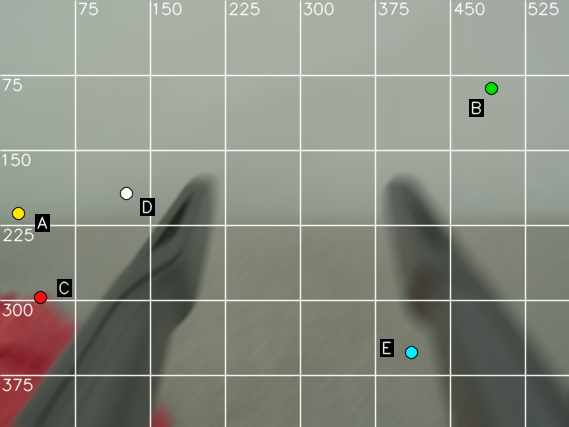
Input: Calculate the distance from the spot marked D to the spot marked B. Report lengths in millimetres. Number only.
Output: 525
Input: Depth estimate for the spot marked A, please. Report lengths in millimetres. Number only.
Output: 697
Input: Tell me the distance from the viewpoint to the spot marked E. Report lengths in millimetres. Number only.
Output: 279
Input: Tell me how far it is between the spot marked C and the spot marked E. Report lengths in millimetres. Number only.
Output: 289
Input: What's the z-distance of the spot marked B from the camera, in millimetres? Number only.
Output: 521
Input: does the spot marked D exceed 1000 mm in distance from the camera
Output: No.
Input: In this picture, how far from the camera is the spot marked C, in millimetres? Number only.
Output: 362
